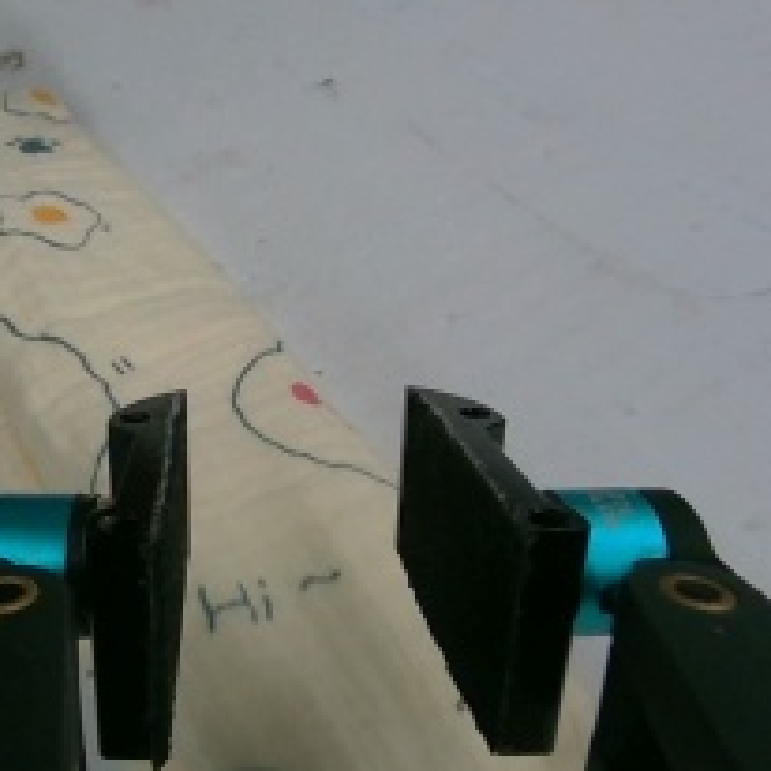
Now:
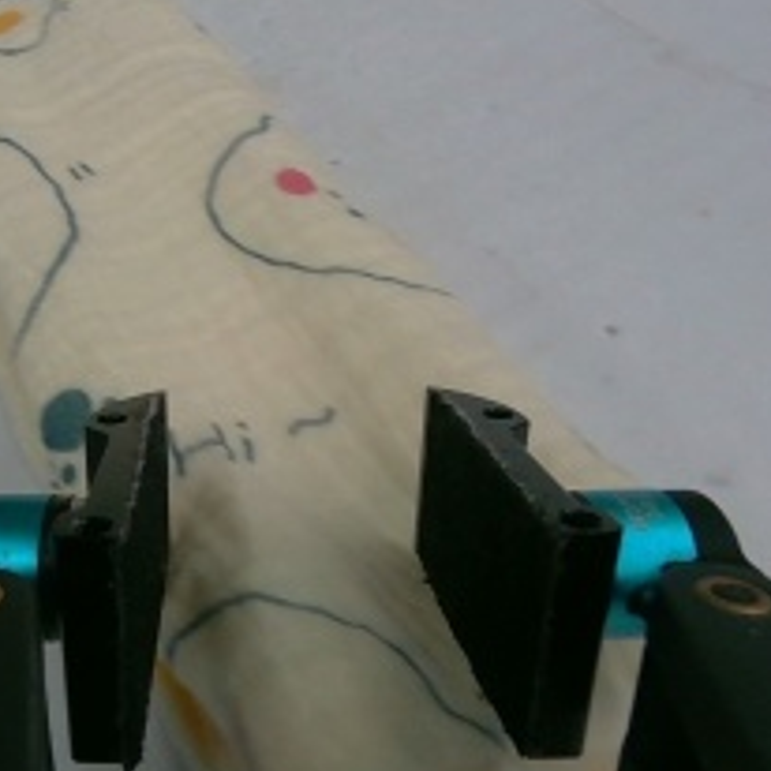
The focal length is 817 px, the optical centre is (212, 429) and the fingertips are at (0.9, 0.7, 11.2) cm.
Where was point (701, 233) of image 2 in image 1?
[628, 431]
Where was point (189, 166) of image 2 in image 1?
[218, 370]
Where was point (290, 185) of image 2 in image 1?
[302, 396]
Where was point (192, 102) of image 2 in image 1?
[218, 319]
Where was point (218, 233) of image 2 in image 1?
[243, 424]
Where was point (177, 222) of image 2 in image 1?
[207, 411]
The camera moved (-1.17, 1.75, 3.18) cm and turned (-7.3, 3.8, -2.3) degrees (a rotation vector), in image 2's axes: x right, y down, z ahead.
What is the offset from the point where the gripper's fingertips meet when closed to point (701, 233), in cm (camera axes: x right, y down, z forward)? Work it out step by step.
Same point in image 1: (628, 431)
Lens distortion: small
With the camera's turn undone = (628, 431) rotated by (7.3, -3.8, 2.3) degrees = (566, 343)
Parallax in x = 566 - 701 = -135 px
Pixels from centre = 566 - 212 = 354 px
Depth = (focal length × move right - pixels from centre × move ahead) / parallax = (817 × (-1.17) - 354 × 3.18) / (-135) = (-955.89 - 1125.72) / (-135) = -2081.61 / (-135) = 15.4 cm
Right of the camera = (x - centre x) × depth / focal length = (701 - 212) × 15.4 / 817 = 9.2 cm
Down from the camera = (y - centre y) × depth / focal length = (233 - 429) × 15.4 / 817 = -3.7 cm
Offset = (right, down, depth) - fingertips = (9.2, -3.7, 15.4) - (0.9, 0.7, 11.2) = (8.3, -4.4, 4.2) cm
Between the fingers? no
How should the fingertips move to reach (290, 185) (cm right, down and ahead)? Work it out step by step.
Same point in image 1: (302, 396)
Lens distortion: small
With the camera's turn undone = (302, 396) rotated by (7.3, -3.8, 2.3) degrees = (252, 294)
Parallax in y = 294 - 185 = 109 px
Pixels from centre = 294 - 429 = -135 px
Depth = (focal length × move down - pixels from centre × move ahead) / parallax = (817 × 1.75 - (-135) × 3.18) / 109 = (1429.75 - (-429.3)) / 109 = 1859.05 / 109 = 17.1 cm
Right of the camera = (x - centre x) × depth / focal length = (290 - 212) × 17.1 / 817 = 1.6 cm
Down from the camera = (y - centre y) × depth / focal length = (185 - 429) × 17.1 / 817 = -5.1 cm
Offset = (right, down, depth) - fingertips = (1.6, -5.1, 17.1) - (0.9, 0.7, 11.2) = (0.7, -5.8, 5.9) cm
Between the fingers? no
